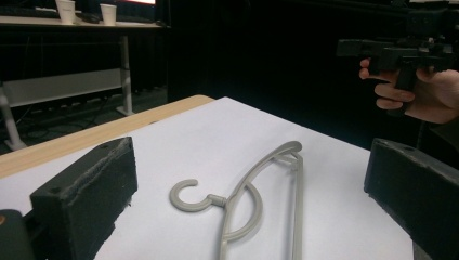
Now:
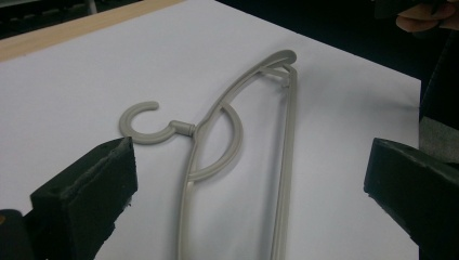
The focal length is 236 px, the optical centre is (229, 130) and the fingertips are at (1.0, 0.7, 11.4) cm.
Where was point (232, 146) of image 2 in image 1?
[255, 215]
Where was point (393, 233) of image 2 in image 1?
out of view
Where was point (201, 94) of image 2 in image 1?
[229, 174]
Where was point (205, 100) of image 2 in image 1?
[232, 179]
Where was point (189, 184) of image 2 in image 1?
[224, 243]
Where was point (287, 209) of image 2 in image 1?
out of view
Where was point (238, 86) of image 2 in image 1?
[257, 168]
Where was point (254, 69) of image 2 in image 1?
[269, 156]
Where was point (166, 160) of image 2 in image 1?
[205, 225]
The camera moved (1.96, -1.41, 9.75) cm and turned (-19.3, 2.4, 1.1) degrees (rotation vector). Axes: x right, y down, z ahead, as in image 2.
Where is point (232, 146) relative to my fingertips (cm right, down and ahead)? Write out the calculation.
In image 1: (255, 215)
Lens distortion: small
Corrected for the turn = (255, 215) rotated by (19.3, -2.4, -1.1) degrees = (245, 132)
Parallax in y = 132 − 146 = -14 px
Pixels from centre = 132 − 130 = 2 px
Depth = (focal length × move down − pixels from centre × move ahead) / parallax = (236 × (-1.41) − 2 × 9.75) / (-14) = (-332.76 − 19.5) / (-14) = -352.26 / (-14) = 25.2 cm
Right of the camera = (x − centre x) × depth / focal length = (232 − 229) × 25.2 / 236 = 0.3 cm
Down from the camera = (y − centre y) × depth / focal length = (146 − 130) × 25.2 / 236 = 1.7 cm
Offset = (right, down, depth) − fingertips = (0.3, 1.7, 25.2) − (1.0, 0.7, 11.4) = (-0.7, 1.0, 13.8) cm
Would the fingertips close on that exact spot? no
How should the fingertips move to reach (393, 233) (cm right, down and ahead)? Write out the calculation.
In image 1: out of view, so can't triangulate
Depth by eye ≈ 22.0 cm
Right of the camera ≈ 15.5 cm
Down from the camera ≈ 9.7 cm
Offset = (right, down, depth) − fingertips = (15.5, 9.7, 22.0) − (1.0, 0.7, 11.4) = (14.5, 9.0, 10.6) cm
Would the fingertips close on that exact spot? no
